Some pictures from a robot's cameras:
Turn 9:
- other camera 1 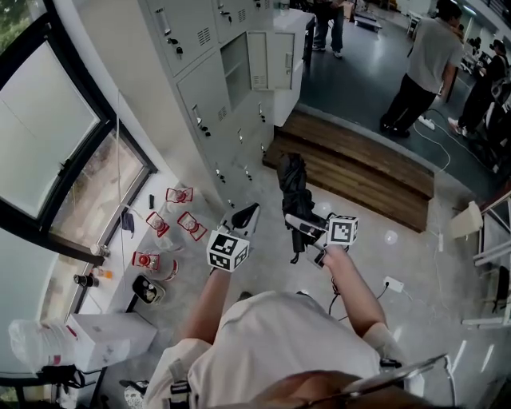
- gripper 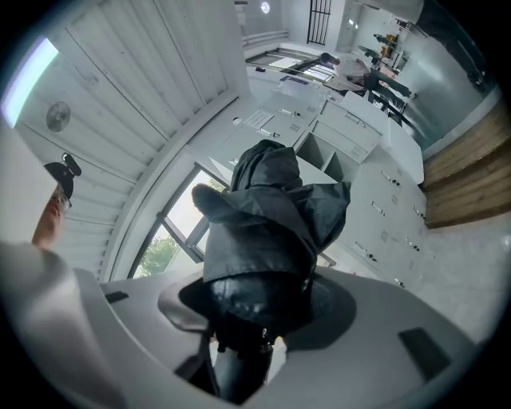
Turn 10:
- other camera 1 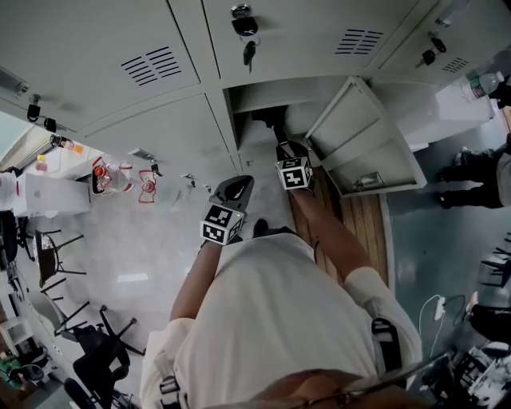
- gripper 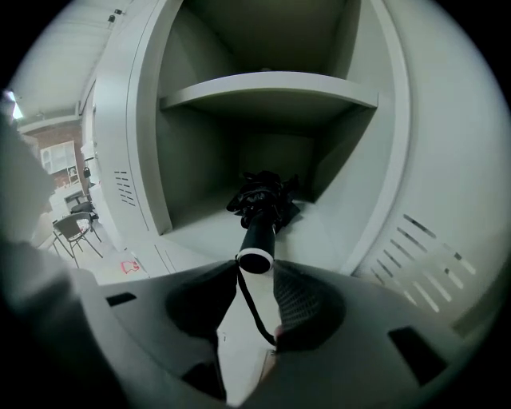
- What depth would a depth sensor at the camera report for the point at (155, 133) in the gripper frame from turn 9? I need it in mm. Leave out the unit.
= 1090
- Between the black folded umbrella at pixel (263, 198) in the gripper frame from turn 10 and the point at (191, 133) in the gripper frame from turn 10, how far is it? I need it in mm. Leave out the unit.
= 203
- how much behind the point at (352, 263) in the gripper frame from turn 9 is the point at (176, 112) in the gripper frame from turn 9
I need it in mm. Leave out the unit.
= 473
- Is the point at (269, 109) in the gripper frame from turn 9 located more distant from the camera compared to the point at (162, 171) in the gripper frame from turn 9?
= No.
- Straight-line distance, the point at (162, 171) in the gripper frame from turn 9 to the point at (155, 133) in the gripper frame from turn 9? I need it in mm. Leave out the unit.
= 494
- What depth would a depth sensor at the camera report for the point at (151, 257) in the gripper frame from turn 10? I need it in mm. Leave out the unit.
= 216
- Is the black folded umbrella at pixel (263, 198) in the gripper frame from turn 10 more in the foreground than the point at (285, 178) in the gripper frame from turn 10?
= Yes.
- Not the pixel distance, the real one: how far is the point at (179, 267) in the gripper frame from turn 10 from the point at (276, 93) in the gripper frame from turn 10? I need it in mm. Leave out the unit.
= 318
